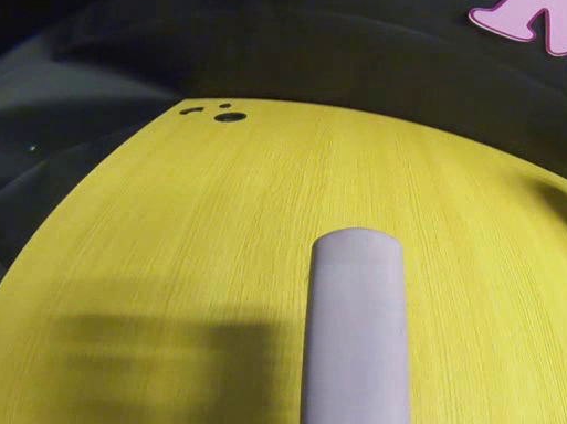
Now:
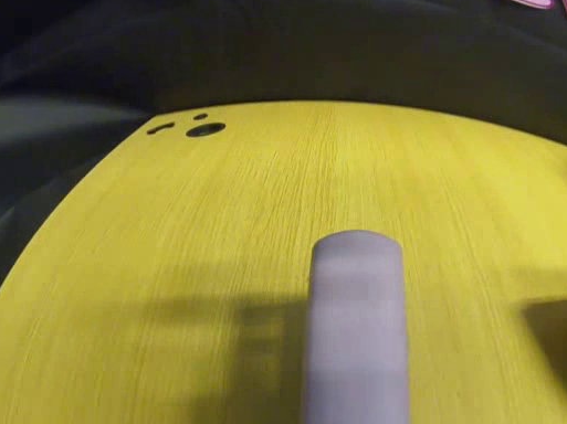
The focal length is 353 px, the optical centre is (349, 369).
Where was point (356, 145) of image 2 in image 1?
[346, 148]
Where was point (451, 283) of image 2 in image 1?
[406, 259]
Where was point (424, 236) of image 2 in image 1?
[391, 226]
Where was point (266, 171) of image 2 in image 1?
[276, 164]
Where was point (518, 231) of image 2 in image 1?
[462, 227]
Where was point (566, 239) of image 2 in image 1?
[500, 235]
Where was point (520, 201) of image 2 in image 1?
[468, 204]
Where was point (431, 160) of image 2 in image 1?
[404, 166]
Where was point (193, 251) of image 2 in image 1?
[224, 220]
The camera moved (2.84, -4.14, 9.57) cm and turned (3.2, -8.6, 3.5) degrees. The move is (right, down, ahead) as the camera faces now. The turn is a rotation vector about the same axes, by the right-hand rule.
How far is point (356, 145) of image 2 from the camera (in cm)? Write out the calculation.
Match in image 1: (346, 148)
Lens distortion: too large to triangulate
Depth ≈ 31.3 cm
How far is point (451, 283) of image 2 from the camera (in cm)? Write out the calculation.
Match in image 1: (406, 259)
Lens distortion: too large to triangulate
Depth ≈ 22.5 cm
